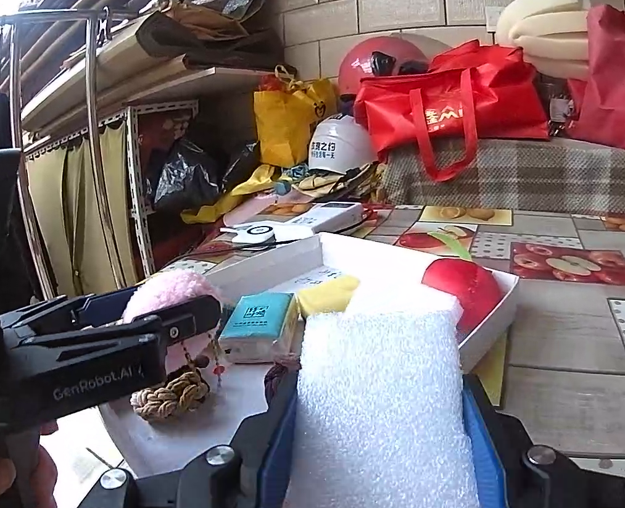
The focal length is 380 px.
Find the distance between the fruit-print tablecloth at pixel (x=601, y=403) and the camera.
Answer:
About 7.1 in
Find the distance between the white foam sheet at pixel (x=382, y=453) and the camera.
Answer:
About 3.5 in
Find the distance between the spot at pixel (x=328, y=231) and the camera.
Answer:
About 20.9 in
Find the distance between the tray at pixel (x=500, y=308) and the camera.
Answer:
About 9.9 in
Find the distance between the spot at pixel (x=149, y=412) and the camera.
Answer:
About 8.6 in
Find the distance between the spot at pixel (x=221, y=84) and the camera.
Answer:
About 40.4 in
